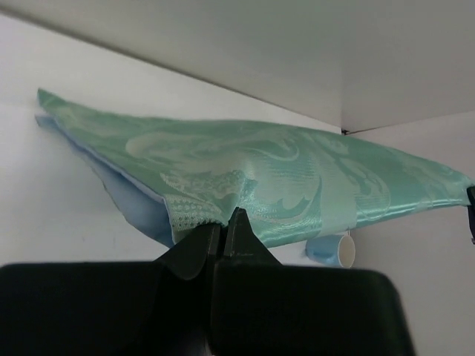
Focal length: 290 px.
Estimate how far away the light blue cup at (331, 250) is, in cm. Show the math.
Actual size ≈ 12.3 cm
Opposite edges: (306, 250), (355, 250)
Size in pixels = 355 − 306 = 49 px
Depth = focal length × actual size / size in pixels = 290 × 12.3 / 49 = 72.8 cm
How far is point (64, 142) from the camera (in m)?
0.418
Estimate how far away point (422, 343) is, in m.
0.825
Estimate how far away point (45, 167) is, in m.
0.401
